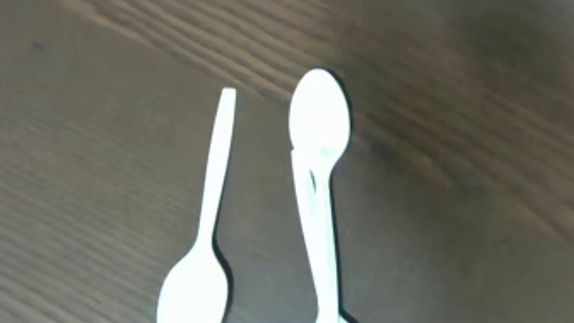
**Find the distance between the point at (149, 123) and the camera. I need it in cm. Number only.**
37.4

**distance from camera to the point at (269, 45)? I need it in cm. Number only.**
38.0

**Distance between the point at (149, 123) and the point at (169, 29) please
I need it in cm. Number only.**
6.6

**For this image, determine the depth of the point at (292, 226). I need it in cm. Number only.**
34.8

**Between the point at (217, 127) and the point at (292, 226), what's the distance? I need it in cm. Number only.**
8.0

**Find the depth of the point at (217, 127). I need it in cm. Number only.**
36.8

